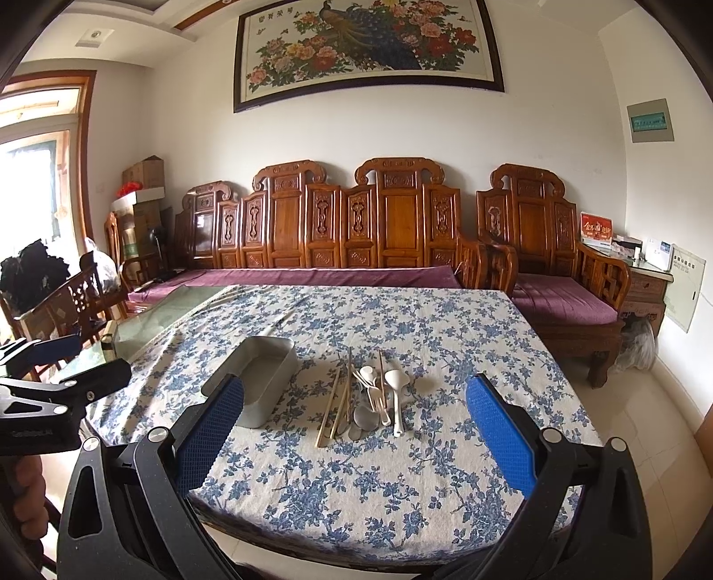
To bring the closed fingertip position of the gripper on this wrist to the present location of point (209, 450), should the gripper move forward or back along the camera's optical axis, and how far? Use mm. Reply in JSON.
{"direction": "back", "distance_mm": 52}

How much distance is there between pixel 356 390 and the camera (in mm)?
488

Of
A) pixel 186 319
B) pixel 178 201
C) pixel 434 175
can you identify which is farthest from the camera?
pixel 178 201

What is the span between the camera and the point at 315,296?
2.990 ft

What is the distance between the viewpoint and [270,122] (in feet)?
4.956

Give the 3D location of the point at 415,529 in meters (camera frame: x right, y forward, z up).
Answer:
(0.071, 0.235, -0.268)

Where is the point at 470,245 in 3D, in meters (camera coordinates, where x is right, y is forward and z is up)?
(0.494, 1.083, 0.239)

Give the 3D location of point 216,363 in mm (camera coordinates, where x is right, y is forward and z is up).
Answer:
(-322, 570, -144)

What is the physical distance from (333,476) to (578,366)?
4.034 ft

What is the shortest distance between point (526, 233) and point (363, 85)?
4.385ft

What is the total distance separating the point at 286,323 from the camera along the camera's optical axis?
74.5 centimetres

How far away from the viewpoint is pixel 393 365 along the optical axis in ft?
1.807

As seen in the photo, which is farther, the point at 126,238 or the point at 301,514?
the point at 126,238

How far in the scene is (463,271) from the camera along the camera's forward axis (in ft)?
4.215

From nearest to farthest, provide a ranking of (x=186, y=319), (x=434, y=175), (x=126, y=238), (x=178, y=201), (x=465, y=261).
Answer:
(x=186, y=319) → (x=465, y=261) → (x=434, y=175) → (x=126, y=238) → (x=178, y=201)

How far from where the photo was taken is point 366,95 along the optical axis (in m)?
1.347

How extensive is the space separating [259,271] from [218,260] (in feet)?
1.437

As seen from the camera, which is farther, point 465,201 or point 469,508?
point 465,201

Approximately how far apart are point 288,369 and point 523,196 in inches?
62.34

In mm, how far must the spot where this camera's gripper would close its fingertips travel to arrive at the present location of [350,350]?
492

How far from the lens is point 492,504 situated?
246mm

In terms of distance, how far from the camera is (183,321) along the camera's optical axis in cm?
77.3

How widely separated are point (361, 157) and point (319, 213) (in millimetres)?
437

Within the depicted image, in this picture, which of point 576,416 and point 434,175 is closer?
point 576,416

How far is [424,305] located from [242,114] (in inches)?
71.89

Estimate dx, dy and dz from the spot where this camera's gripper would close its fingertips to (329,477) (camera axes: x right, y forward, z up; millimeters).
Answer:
(-35, 188, -202)

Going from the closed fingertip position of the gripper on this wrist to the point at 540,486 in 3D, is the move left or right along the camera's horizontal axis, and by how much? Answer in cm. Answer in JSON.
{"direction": "right", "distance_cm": 4.7}
